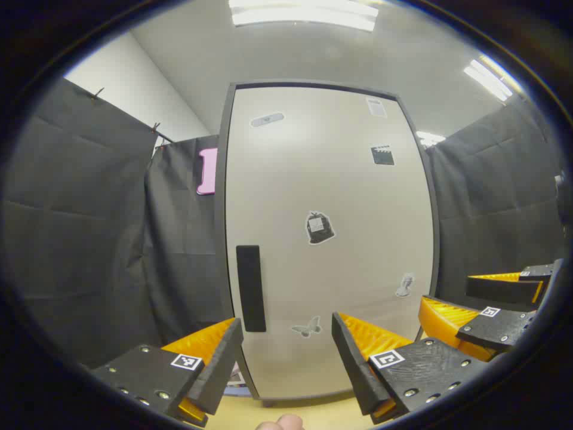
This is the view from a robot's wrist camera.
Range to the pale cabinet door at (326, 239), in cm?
~28.7 cm.

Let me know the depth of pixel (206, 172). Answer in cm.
~111.9 cm.

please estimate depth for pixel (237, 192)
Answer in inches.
~11.3 in.

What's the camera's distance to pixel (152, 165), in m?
~1.039 m.

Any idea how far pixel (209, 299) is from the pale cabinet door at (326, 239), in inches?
~35.7 in.

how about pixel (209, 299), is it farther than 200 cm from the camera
No.

